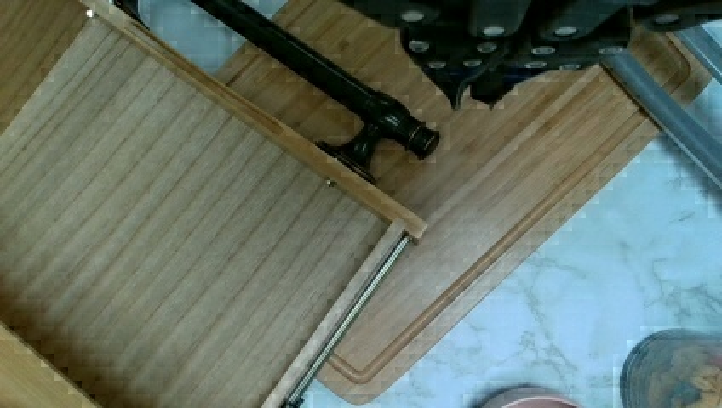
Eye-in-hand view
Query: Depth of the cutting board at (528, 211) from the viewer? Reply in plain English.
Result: Roughly 16.7 inches from the viewpoint.
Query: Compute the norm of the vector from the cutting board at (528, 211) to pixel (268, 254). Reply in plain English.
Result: Roughly 8.4 inches in a straight line.
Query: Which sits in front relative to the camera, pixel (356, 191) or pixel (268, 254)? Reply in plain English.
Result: Closer: pixel (356, 191)
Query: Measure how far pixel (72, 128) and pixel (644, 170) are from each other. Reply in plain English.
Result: Looks like 18.8 inches.
